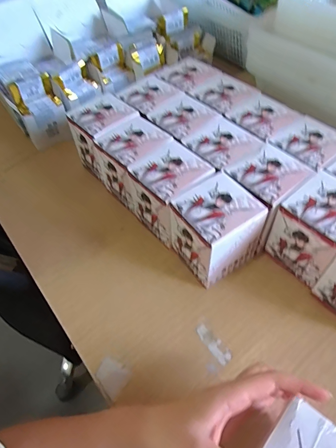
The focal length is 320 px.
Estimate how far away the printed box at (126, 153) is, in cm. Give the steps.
Endpoints: (151, 123), (108, 190)
Actual size ≈ 12.2 cm
Size in the image = √((151 − 108)² + (190 − 123)²) = 80 px
Distance from the camera = focal length × actual size ÷ size in the image = 320 × 12.2 ÷ 80 = 48.8 cm
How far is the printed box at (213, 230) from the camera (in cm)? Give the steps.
Endpoints: (177, 254), (257, 199)
Actual size ≈ 12.7 cm
Size in the image = √((257 − 177)² + (254 − 199)²) = 97 px
Distance from the camera = focal length × actual size ÷ size in the image = 320 × 12.7 ÷ 97 = 41.9 cm
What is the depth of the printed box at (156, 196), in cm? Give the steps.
Endpoints: (185, 147), (141, 221)
Actual size ≈ 12.3 cm
Size in the image = √((185 − 141)² + (221 − 147)²) = 86 px
Distance from the camera = focal length × actual size ÷ size in the image = 320 × 12.3 ÷ 86 = 45.8 cm
